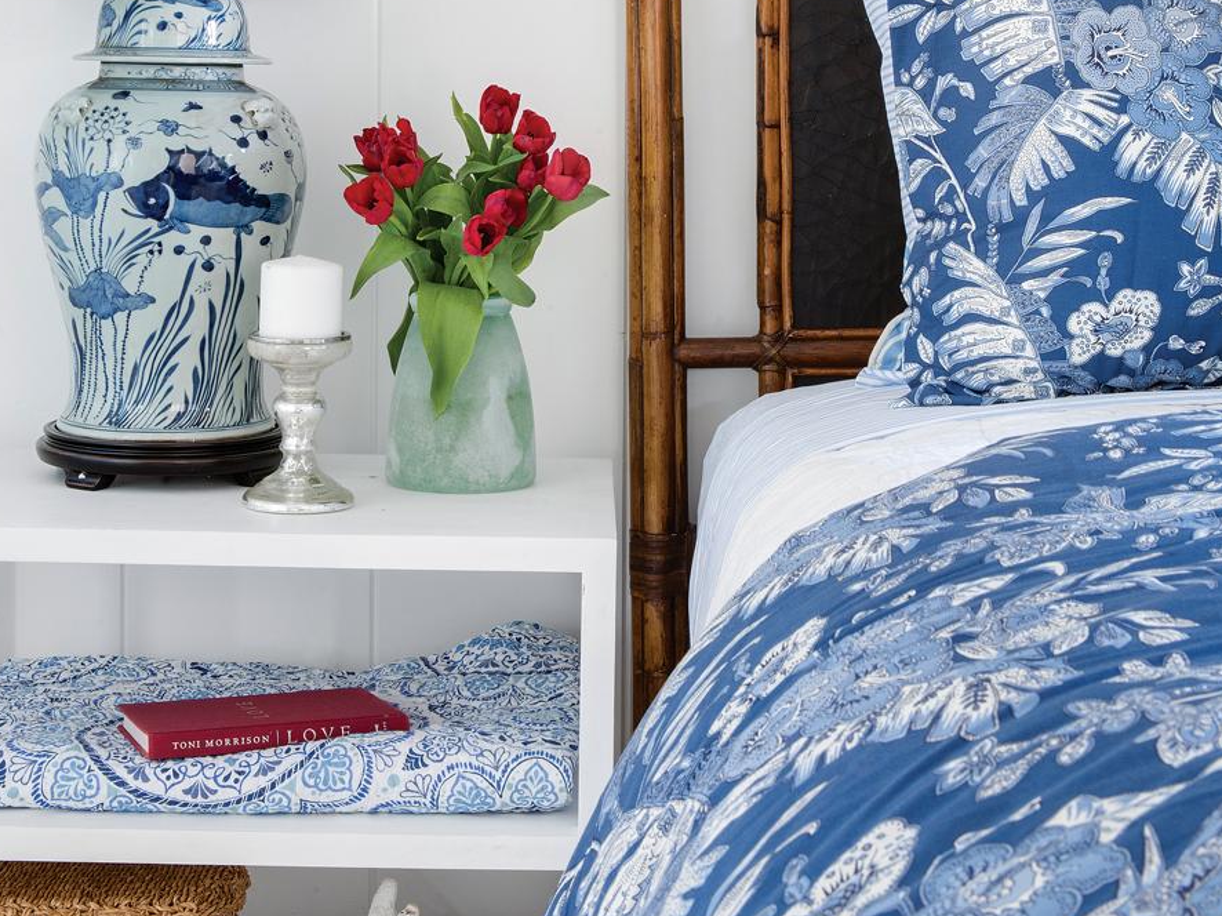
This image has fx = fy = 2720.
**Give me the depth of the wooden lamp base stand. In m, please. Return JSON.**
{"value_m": 2.33}

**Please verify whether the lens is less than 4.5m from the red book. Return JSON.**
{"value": true}

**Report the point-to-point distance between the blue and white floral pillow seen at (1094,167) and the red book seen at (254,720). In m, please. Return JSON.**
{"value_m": 0.81}

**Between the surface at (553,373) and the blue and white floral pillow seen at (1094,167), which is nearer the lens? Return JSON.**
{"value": "blue and white floral pillow seen at (1094,167)"}

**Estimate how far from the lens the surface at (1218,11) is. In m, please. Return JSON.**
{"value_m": 2.14}

